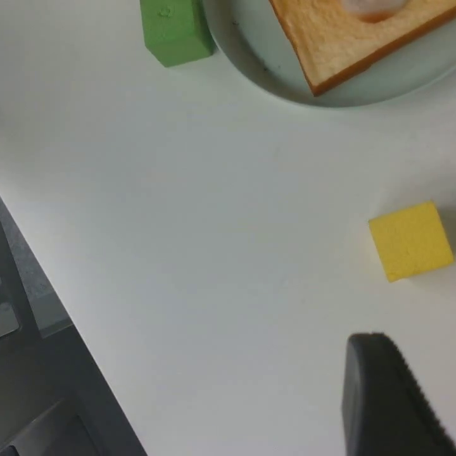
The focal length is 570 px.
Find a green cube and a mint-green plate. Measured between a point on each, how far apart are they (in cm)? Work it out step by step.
Green cube: at (178, 40), depth ~ 35.6 cm
Mint-green plate: at (243, 23), depth ~ 37.5 cm
Difference across the image ~ 4.5 cm
Depth difference = 37.5 - 35.6 = 1.9 cm
Distance = sqrt(difference across the image**2 + depth difference**2) = sqrt(4.5**2 + 1.9**2) = 4.9 cm
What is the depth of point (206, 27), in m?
0.37
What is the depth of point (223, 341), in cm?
36.2
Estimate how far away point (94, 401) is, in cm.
59.4
